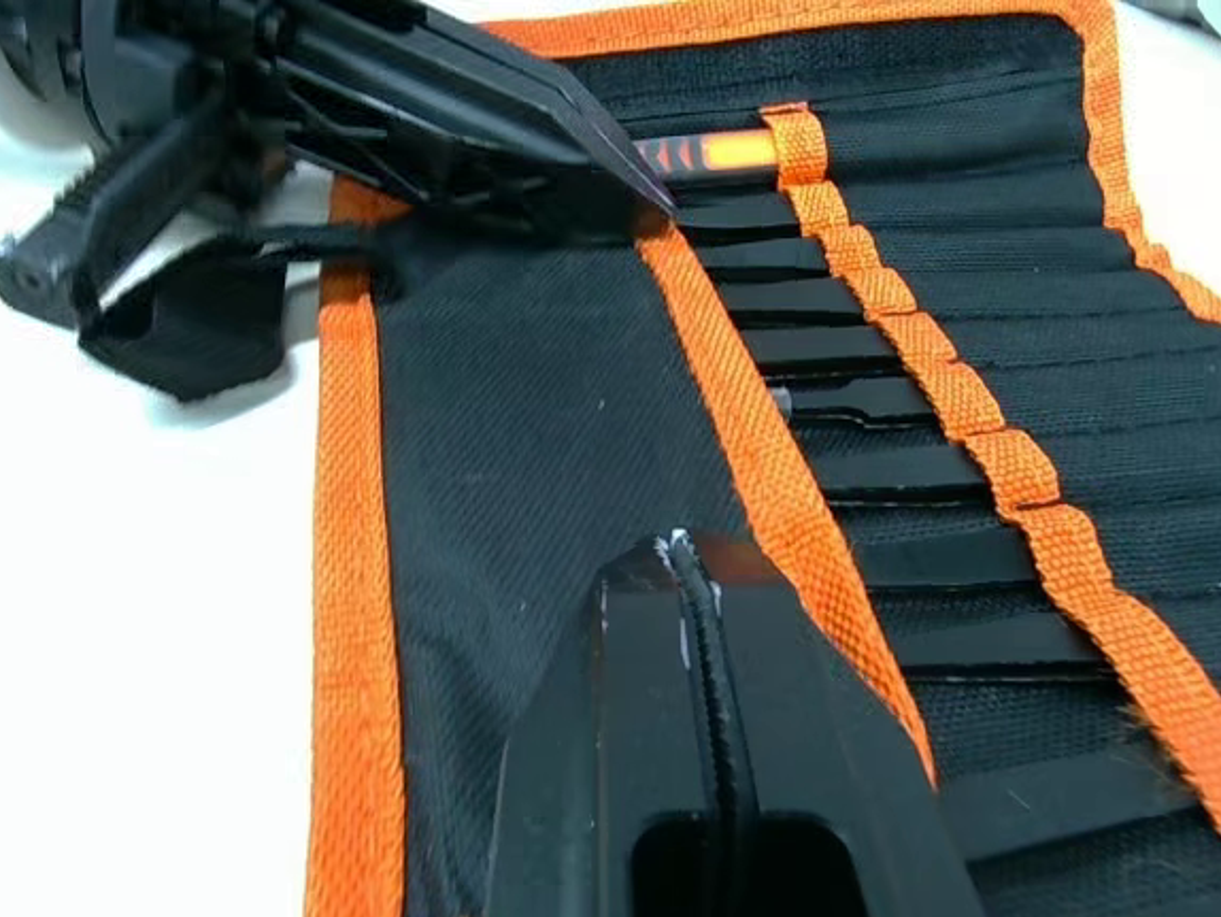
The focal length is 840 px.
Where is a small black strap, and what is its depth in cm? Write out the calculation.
Location: (196, 330)
Edge pixels: (127, 376), (363, 227)
Size in the image = √((363 - 127)² + (376 - 227)²) = 279 px
True size ≈ 4.8 cm
Distance from the camera = focal length × true size / size in the image = 840 × 4.8 / 279 = 14.5 cm
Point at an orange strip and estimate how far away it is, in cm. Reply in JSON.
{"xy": [792, 522], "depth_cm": 11.7}
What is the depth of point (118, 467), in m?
0.13
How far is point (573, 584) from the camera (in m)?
0.11
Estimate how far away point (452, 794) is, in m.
0.09
